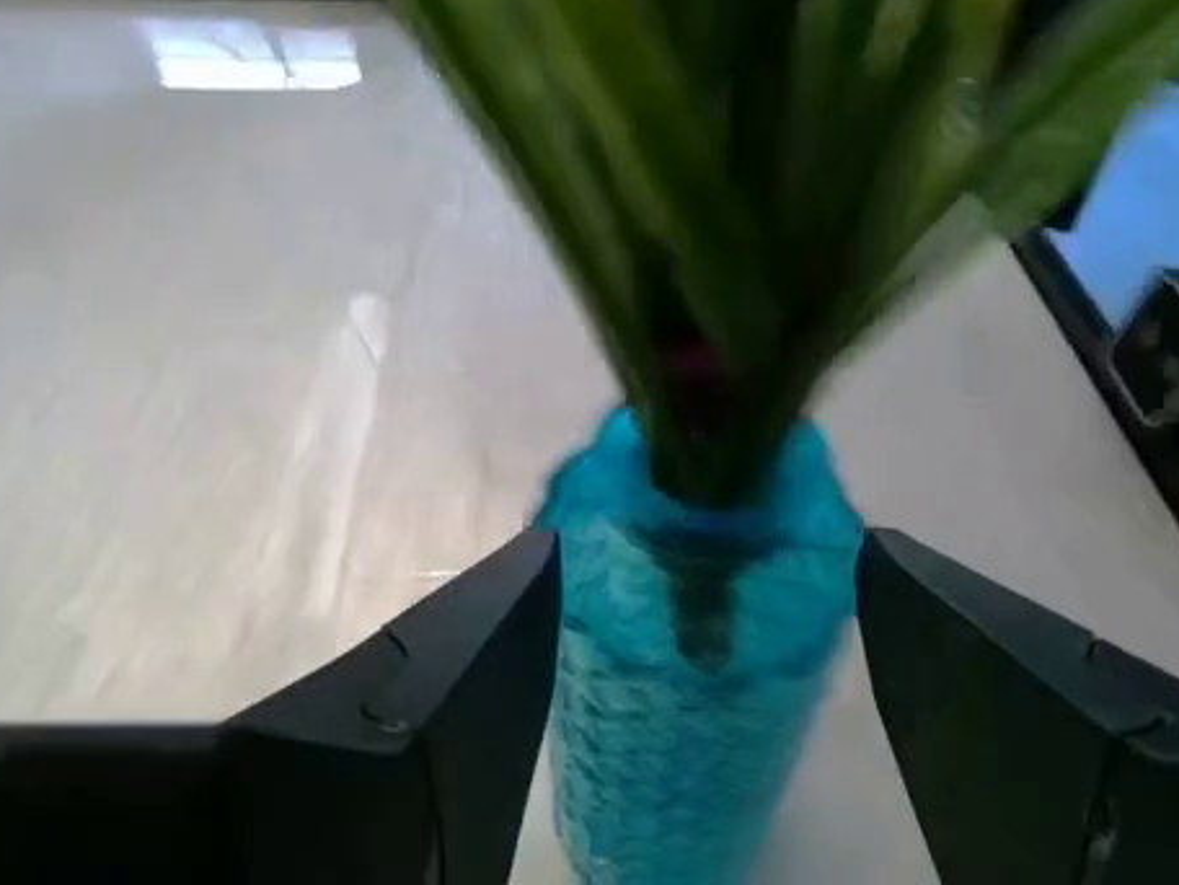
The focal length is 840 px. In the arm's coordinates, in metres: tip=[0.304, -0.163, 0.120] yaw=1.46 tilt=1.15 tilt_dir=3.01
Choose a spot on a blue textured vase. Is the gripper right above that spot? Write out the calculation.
Blue textured vase: pixel (709, 591)
Going straight down, the gripper lands at: (707, 592)
Offset right in the image ≈ 0.001 m
Offset up in the image ≈ 0.001 m
Image right, in the arm's axes = (cos(yaw), sin(yaw)) = (cos(1.46), sin(1.46)) = (0.111, 0.994)
Image up, in the arm's axes = (-sin(yaw), cos(yaw)) = (-0.994, 0.111)
Move = offset right × image right + offset up × image up = 0.001 × (0.111, 0.994) + 0.001 × (-0.994, 0.111) = (-0.001, 0.001) m
Goal = tip + move = (0.304, -0.163) + (-0.001, 0.001) = (0.303, -0.162) m
Distance to move = √((-0.001)² + 0.001²) = 0.001 m
Lined up (within 0.02 m)? 0.001 < 0.02, so yes
